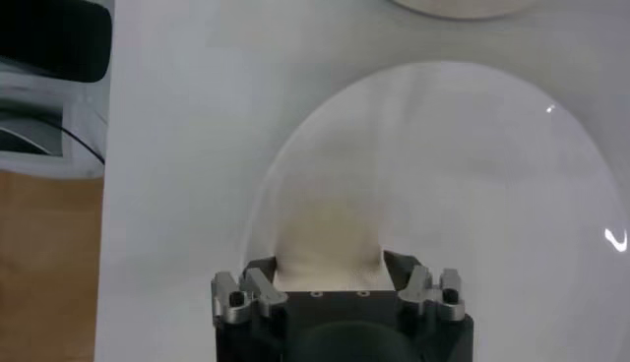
Is the plate at pixel (473, 176) more than 0.45 m from where the picture was taken?
a) No
b) Yes
Answer:
a)
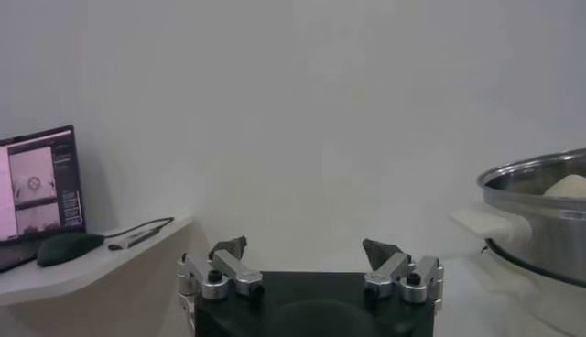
Is the monitor at pixel (36, 179) more than 1.3 m from where the picture was taken?
a) No
b) Yes
Answer:
a)
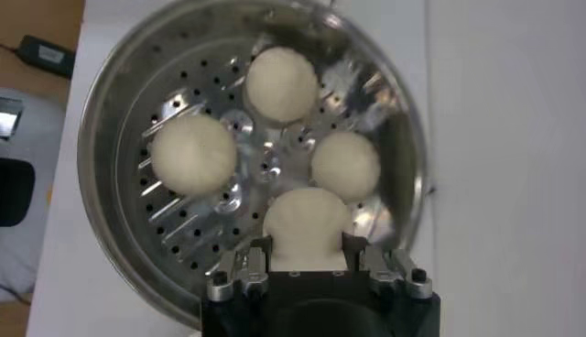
Is the tray at pixel (183, 211) more than 0.69 m from where the picture was taken?
a) No
b) Yes
Answer:
a)
